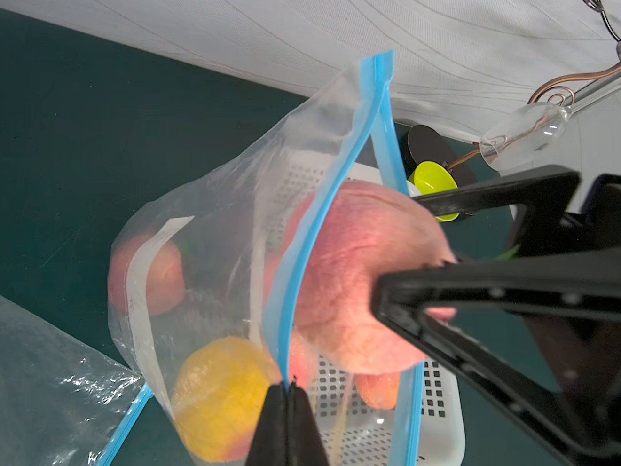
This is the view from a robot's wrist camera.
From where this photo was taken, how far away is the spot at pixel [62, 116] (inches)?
15 inches
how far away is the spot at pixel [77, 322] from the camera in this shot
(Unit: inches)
13 inches
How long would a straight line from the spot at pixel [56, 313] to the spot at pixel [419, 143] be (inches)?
26 inches
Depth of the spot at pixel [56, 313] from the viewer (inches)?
13 inches
